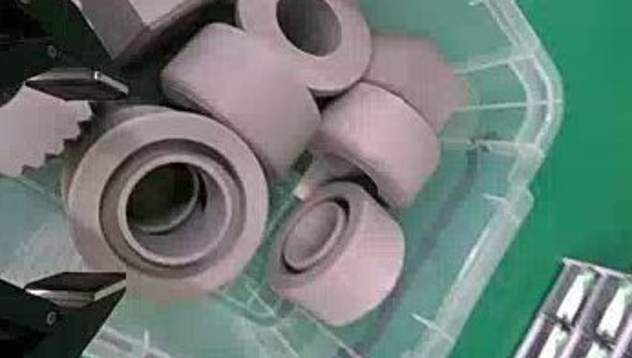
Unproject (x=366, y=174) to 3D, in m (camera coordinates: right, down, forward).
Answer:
(0.038, -0.003, 0.307)

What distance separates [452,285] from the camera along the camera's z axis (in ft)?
0.808

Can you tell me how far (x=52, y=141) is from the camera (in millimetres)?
169

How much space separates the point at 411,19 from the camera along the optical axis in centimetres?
28.0

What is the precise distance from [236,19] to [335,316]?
0.676ft

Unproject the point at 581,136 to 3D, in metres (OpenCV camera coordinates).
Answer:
(0.340, -0.055, 0.520)

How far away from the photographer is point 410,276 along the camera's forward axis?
0.278 meters

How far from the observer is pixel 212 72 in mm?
214

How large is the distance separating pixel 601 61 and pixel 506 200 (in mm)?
395

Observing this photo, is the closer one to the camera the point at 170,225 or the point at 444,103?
the point at 170,225

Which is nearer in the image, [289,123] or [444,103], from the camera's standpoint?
[289,123]

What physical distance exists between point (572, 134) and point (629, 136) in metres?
0.121

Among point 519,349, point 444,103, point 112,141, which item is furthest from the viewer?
point 519,349

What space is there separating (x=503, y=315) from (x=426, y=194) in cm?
26.5

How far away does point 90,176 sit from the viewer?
0.579 feet

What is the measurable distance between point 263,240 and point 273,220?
1.9 cm

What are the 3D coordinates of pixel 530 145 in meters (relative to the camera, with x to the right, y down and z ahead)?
(0.143, -0.023, 0.270)

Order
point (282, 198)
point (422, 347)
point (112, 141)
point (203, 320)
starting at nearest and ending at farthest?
1. point (112, 141)
2. point (422, 347)
3. point (203, 320)
4. point (282, 198)

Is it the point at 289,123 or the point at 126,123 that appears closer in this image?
the point at 126,123

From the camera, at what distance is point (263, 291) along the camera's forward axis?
1.106 feet

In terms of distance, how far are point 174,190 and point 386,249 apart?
149 millimetres

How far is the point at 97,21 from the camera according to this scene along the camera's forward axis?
0.207 meters

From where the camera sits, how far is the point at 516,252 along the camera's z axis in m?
0.486
